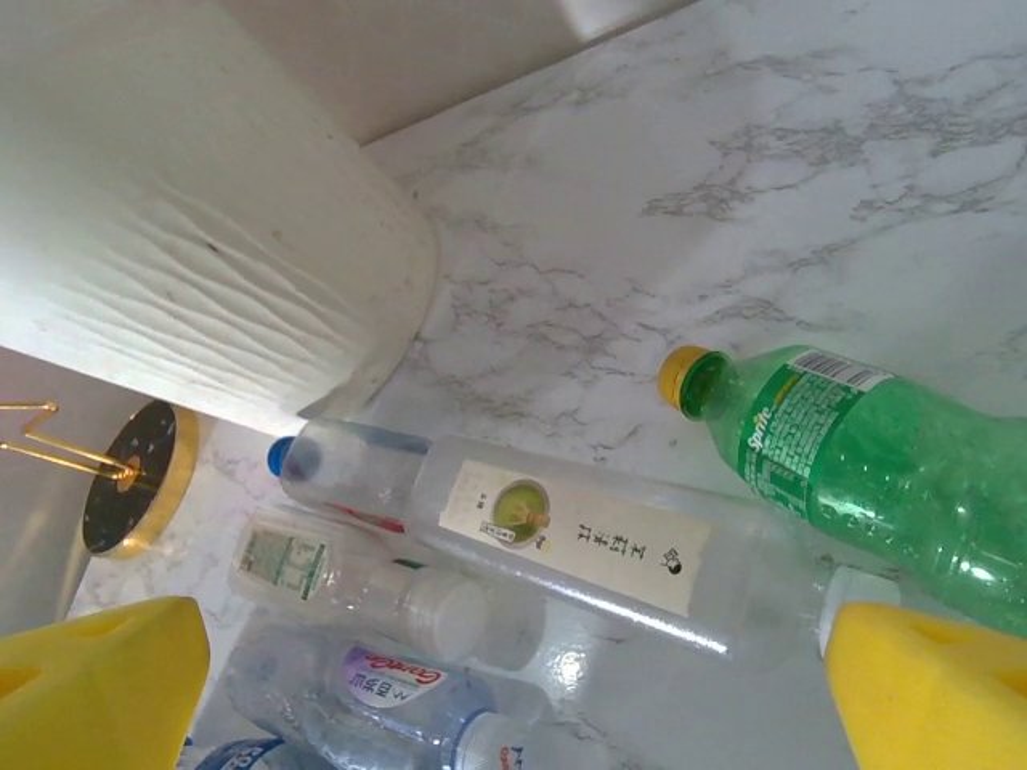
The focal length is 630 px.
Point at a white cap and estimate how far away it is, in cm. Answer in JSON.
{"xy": [493, 737], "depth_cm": 25.5}
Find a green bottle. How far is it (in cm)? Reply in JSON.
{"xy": [907, 474], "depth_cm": 19.0}
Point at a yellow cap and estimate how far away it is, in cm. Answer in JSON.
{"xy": [682, 360], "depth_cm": 27.8}
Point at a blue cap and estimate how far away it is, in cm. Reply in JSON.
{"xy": [276, 449], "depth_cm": 42.2}
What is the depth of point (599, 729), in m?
0.268
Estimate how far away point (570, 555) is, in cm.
24.3
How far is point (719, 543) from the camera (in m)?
0.214
